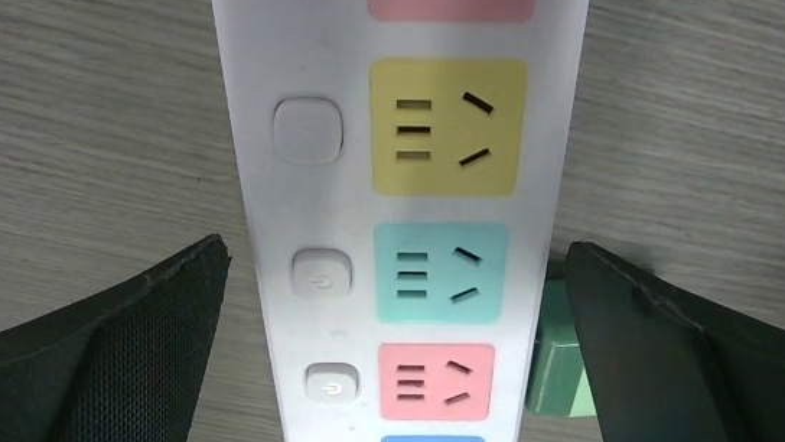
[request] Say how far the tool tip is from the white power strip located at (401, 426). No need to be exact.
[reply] 0.07 m
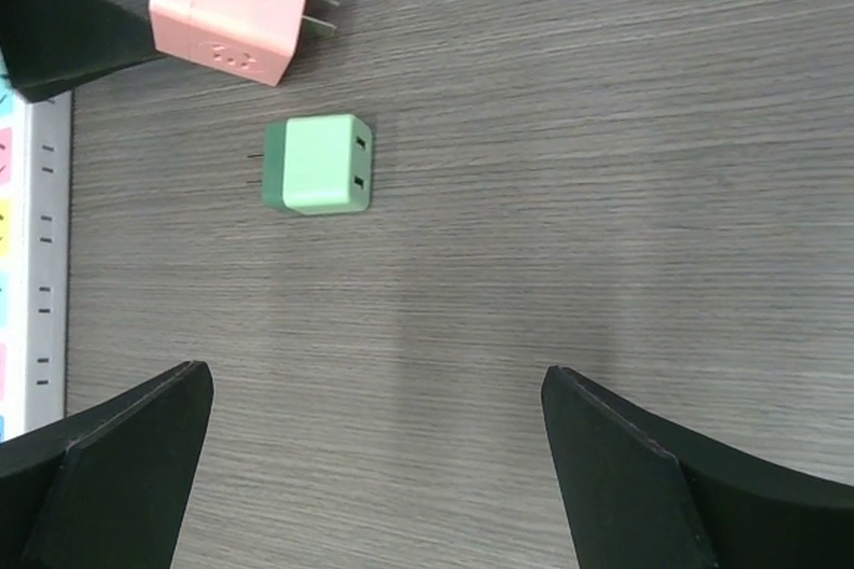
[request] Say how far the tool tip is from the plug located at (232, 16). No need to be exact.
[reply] 0.17 m
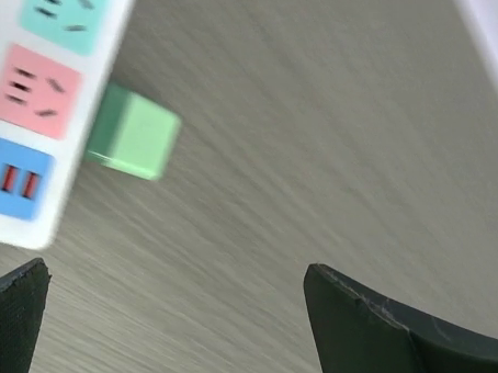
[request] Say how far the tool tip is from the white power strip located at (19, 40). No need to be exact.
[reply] 0.13 m
